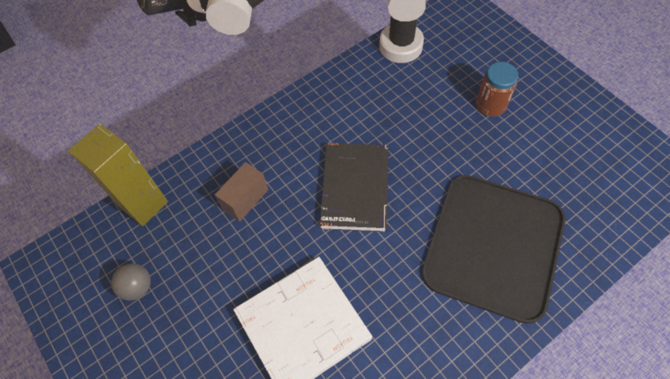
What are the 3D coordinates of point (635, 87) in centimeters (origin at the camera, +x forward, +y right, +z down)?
(210.8, 121.7, -41.4)

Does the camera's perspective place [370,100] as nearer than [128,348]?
No

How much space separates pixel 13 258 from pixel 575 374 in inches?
61.19

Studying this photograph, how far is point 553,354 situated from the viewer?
1637mm

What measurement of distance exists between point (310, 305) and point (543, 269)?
436 millimetres

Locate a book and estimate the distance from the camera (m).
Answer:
[355, 188], 1.040 m

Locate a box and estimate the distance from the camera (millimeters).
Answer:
[118,174], 896 millimeters

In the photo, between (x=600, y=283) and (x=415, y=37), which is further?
(x=415, y=37)

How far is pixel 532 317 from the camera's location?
924 mm

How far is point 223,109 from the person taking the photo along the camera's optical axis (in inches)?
83.87

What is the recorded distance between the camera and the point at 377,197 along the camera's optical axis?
1.029 metres

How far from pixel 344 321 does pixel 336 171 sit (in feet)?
1.008

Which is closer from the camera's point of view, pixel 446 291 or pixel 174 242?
pixel 446 291

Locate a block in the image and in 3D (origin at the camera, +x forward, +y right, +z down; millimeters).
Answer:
[242, 191], at (992, -177, 4)

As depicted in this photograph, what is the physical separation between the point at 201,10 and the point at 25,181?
1.411 meters

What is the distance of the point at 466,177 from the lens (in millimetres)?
1053

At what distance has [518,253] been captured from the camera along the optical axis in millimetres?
980

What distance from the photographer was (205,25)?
2354 mm

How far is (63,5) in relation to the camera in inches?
96.30

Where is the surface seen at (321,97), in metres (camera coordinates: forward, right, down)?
(1.173, -0.031, -0.207)
